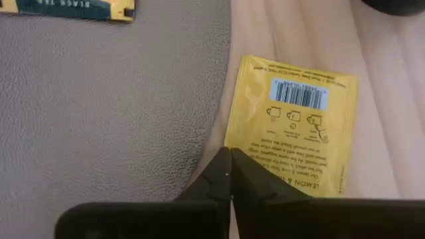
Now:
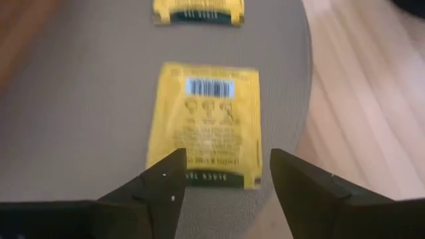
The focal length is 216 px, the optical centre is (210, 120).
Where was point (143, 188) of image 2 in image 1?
on the gripper
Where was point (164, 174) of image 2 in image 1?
on the gripper
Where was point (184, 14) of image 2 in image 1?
out of view
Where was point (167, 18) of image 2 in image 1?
out of view
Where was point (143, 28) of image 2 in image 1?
out of view
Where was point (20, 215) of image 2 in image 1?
on the gripper
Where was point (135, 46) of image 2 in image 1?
out of view
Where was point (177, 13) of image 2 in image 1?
out of view
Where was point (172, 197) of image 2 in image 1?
on the gripper
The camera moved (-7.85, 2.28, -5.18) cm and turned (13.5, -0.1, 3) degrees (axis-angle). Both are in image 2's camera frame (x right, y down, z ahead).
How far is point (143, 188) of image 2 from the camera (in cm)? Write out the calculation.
Same point in image 1: it moves with the camera, so can't triangulate
Depth ≈ 6.4 cm
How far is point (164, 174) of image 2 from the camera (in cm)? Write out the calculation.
Same point in image 1: it moves with the camera, so can't triangulate
Depth ≈ 7.4 cm
